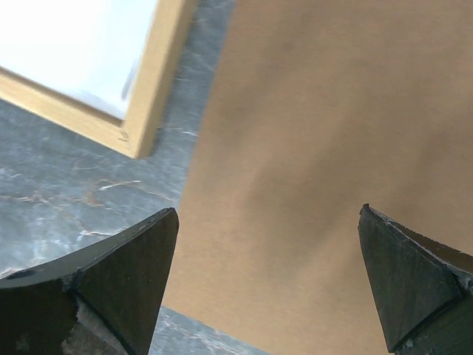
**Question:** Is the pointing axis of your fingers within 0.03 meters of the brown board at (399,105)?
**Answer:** No

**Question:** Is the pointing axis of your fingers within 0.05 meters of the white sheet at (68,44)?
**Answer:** No

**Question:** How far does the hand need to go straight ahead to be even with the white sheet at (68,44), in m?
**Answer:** 0.120 meters

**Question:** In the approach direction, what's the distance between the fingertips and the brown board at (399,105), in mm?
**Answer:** 63 millimeters

